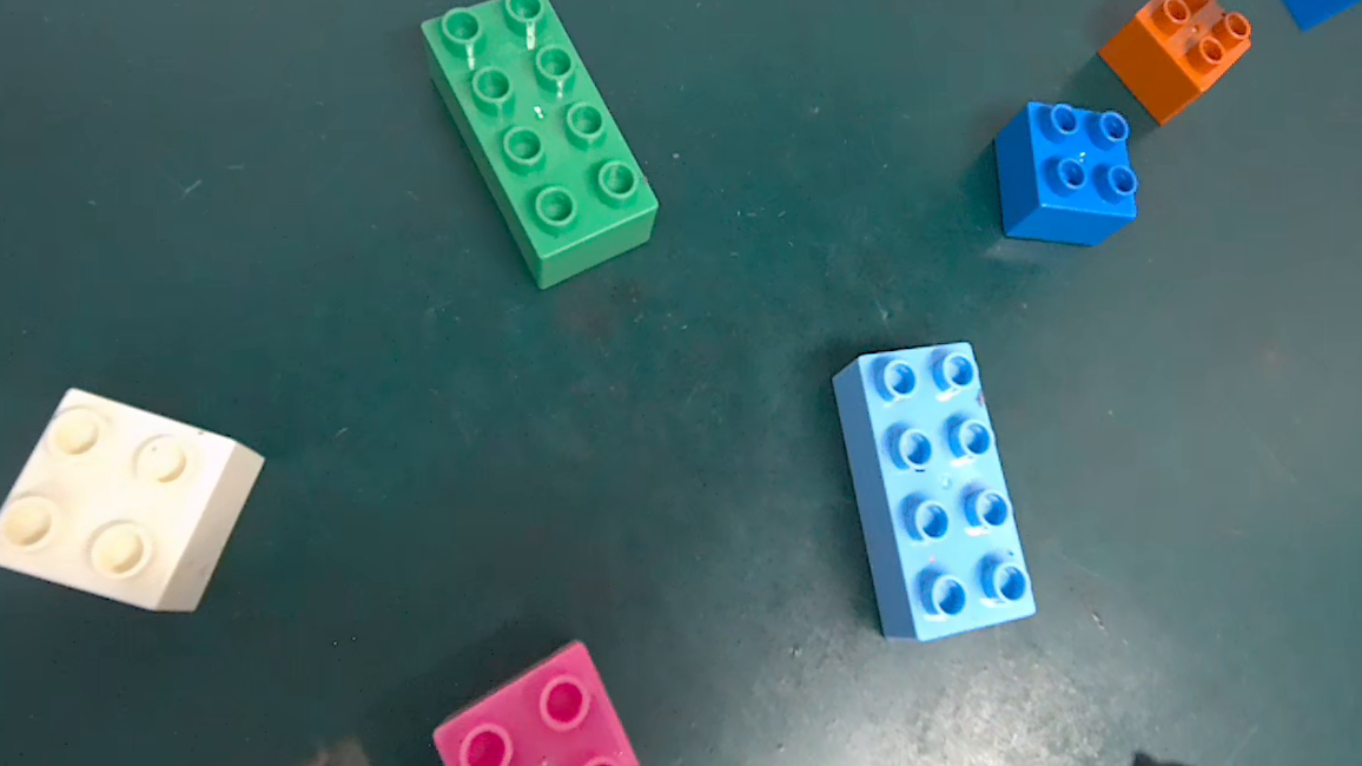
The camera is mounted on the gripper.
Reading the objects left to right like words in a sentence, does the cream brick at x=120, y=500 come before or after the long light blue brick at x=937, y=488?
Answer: Before
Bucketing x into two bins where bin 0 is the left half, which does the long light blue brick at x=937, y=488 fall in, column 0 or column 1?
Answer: Column 1
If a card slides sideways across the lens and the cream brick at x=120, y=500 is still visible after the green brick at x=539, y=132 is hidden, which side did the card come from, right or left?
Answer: Right
